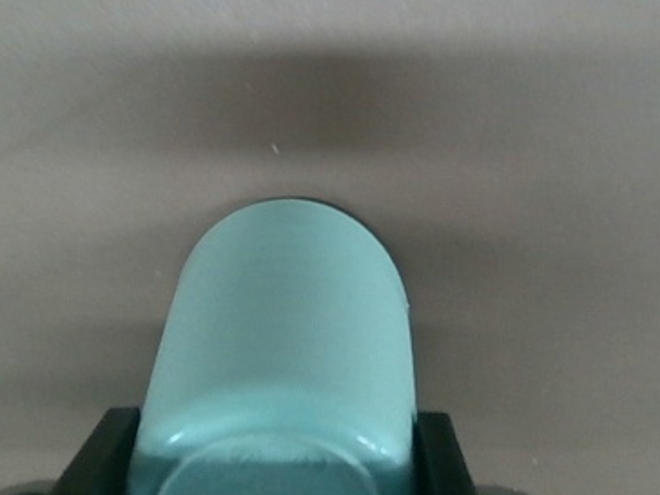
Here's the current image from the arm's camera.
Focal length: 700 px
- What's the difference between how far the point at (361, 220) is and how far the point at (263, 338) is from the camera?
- by 5.8 cm
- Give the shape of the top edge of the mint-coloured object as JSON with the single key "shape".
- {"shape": "rounded"}
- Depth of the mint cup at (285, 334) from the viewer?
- Close to 14.5 cm.
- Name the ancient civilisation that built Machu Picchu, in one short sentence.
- The Inca built Machu Picchu.
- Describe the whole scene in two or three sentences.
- A smooth, mint-coloured object that looks like a cup sits at the bottom of the view, with a black gripper finger on either side of it. Behind it is a plain greyish-brown surface with soft shadows and a few tiny pale specks.
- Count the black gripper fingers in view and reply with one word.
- Two
